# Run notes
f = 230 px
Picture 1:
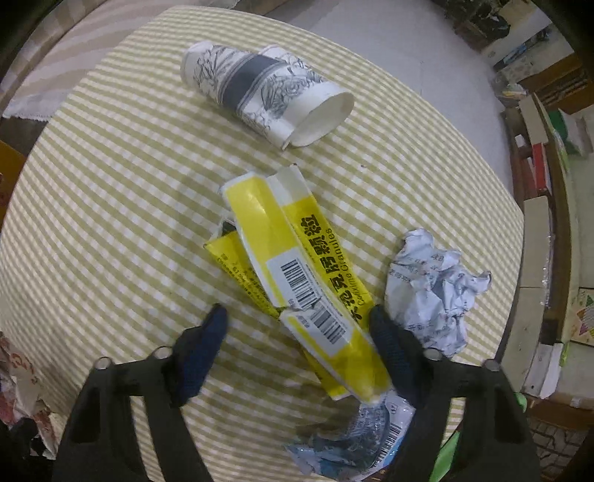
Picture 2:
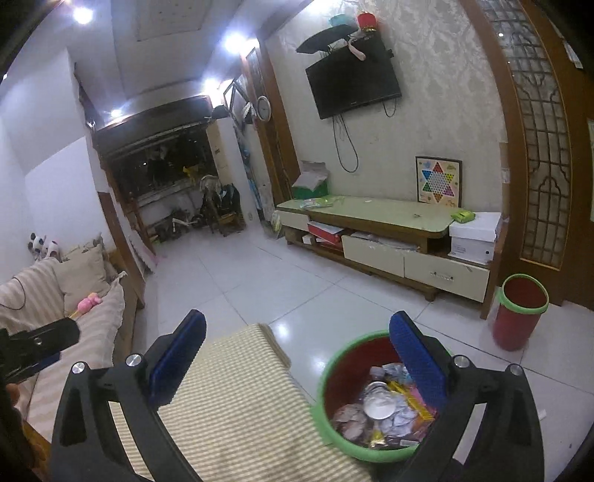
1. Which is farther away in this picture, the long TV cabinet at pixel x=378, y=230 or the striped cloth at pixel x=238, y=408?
the long TV cabinet
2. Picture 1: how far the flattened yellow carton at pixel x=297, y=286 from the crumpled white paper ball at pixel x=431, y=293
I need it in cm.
6.9 cm
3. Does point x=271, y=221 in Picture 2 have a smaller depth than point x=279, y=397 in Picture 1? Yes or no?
no
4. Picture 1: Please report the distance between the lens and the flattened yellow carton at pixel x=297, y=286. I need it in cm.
7.6 cm
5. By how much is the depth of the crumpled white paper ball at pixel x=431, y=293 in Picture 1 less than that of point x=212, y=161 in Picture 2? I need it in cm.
377.4 cm
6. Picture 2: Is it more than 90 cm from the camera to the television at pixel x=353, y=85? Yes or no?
yes
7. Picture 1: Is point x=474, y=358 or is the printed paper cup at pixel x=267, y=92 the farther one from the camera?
point x=474, y=358
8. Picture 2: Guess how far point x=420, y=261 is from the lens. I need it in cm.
102.3 cm
